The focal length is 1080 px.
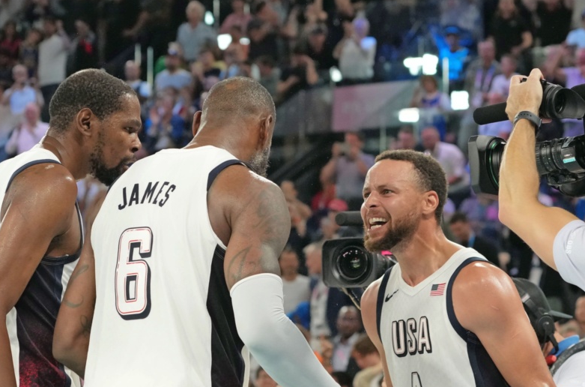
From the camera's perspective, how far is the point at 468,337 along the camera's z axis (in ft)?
13.6

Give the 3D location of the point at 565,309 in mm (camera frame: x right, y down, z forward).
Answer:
(2500, 1060, 9969)

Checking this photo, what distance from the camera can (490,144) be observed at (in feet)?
11.9

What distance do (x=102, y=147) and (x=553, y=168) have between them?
1.62 meters

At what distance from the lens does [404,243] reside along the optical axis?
174 inches

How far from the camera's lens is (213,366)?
326cm

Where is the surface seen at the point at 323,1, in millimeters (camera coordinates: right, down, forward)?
(418, -2556, 14552)

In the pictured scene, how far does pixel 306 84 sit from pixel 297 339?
9.92 m

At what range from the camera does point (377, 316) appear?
457 cm

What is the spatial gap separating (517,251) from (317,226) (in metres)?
2.21

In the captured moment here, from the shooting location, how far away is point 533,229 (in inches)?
126

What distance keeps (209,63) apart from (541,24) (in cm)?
423

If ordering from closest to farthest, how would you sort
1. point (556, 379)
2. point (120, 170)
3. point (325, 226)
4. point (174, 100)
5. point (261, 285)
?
point (261, 285)
point (120, 170)
point (556, 379)
point (325, 226)
point (174, 100)

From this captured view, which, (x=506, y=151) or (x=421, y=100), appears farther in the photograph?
(x=421, y=100)

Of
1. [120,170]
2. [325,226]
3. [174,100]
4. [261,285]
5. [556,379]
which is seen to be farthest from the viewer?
[174,100]

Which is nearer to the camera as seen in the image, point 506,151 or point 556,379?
point 506,151

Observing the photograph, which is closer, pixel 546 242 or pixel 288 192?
pixel 546 242

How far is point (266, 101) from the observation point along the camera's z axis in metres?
3.74

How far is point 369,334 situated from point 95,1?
505 inches

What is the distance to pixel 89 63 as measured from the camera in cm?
1572

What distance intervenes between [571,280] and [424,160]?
4.84ft

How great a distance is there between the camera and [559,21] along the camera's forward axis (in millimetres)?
12399

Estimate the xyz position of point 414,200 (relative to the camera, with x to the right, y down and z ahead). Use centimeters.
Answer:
(50, 3, 447)
